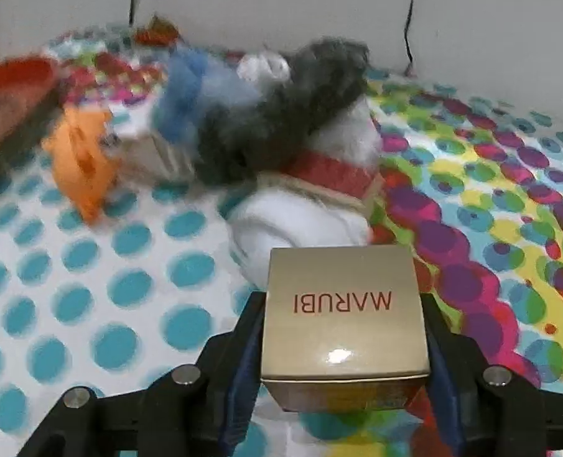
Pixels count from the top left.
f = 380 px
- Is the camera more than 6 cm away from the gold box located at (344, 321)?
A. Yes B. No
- A. Yes
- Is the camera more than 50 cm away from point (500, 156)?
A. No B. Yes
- A. No
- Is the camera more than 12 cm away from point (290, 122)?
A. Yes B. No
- A. Yes
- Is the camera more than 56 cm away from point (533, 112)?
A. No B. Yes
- A. No
